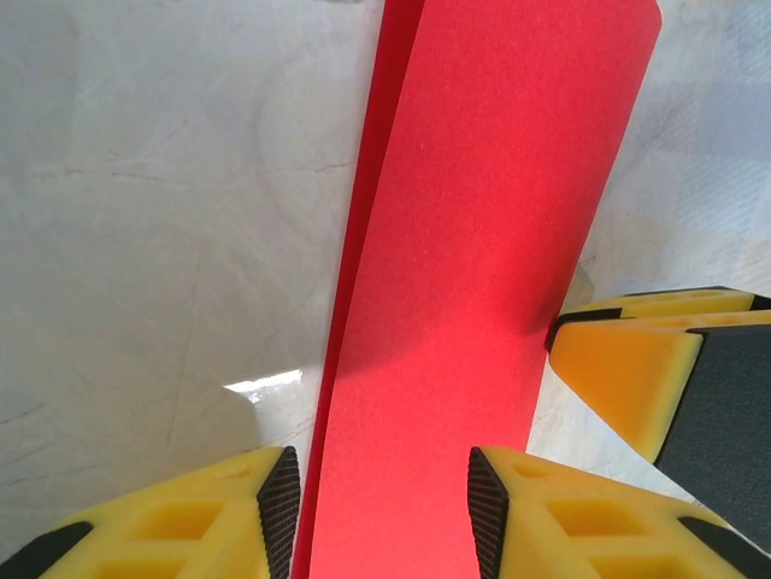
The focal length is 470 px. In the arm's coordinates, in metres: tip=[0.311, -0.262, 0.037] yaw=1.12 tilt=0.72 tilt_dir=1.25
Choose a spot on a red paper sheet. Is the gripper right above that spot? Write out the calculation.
Red paper sheet: pixel (521, 89)
Going straight down, the gripper lands at: (327, 426)
Error right in the image ~ 0.057 m
Error up in the image ~ 0.070 m
Image right, in the arm's axes = (cos(yaw), sin(yaw)) = (cos(1.12), sin(1.12)) = (0.436, 0.900)
Image up, in the arm's axes = (-sin(yaw), cos(yaw)) = (-0.900, 0.436)
Move = error right * image right + error up * image up = 0.057 * (0.436, 0.900) + 0.070 * (-0.900, 0.436) = (-0.038, 0.082) m
Goal = tip + move = (0.311, -0.262) + (-0.038, 0.082) = (0.273, -0.180) m
Length of the move = sqrt((-0.038)**2 + 0.082**2) = 0.090 m
Lined up (within 0.02 m)? 0.090 >= 0.02, so no
